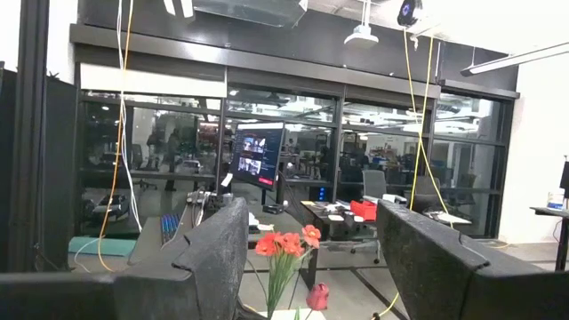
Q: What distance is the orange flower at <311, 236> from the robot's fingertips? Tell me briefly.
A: approx 0.419 m
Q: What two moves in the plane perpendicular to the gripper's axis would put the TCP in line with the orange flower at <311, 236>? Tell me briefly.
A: It's 0.026 m to the right and 0.251 m down.
